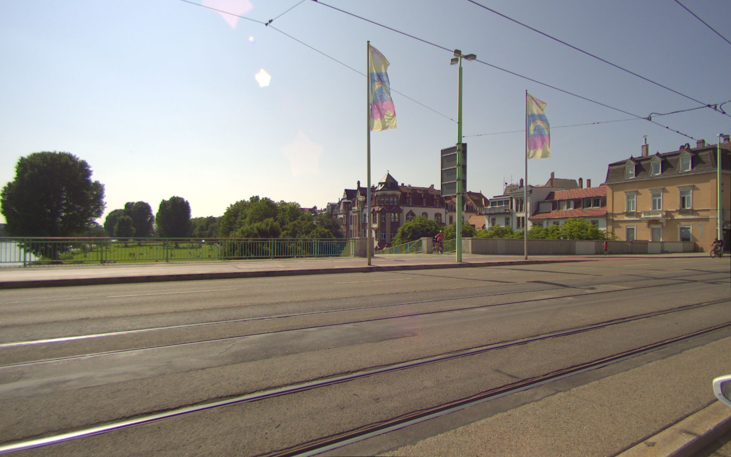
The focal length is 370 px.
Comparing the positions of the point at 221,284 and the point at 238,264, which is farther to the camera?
the point at 238,264

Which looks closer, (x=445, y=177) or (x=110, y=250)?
(x=110, y=250)

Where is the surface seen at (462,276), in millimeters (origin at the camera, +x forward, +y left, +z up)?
(13138, -3301, -1513)

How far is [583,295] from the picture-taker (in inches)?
345

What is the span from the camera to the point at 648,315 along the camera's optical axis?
672 centimetres

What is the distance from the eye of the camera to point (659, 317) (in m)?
6.41

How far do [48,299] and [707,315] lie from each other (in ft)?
43.2

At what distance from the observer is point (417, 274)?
1387 cm

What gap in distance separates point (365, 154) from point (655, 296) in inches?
466

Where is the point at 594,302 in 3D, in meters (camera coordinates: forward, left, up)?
(7.79, -4.71, -1.42)

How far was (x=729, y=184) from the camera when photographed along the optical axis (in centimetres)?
3958

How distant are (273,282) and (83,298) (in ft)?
15.0

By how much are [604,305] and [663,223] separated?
4492cm

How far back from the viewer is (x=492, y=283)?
34.0 ft

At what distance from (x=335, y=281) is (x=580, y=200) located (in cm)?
5138

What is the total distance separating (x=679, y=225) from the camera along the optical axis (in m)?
40.9

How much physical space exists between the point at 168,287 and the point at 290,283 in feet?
10.7

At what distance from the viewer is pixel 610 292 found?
9.24 m

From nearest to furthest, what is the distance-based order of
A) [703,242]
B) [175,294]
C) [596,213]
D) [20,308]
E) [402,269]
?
[20,308], [175,294], [402,269], [703,242], [596,213]

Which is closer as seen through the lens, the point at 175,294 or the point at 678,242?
the point at 175,294

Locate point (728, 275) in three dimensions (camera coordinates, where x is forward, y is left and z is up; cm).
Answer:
(1369, -1317, -154)

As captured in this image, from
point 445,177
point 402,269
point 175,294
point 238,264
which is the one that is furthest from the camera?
point 445,177

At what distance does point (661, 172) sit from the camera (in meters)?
41.9
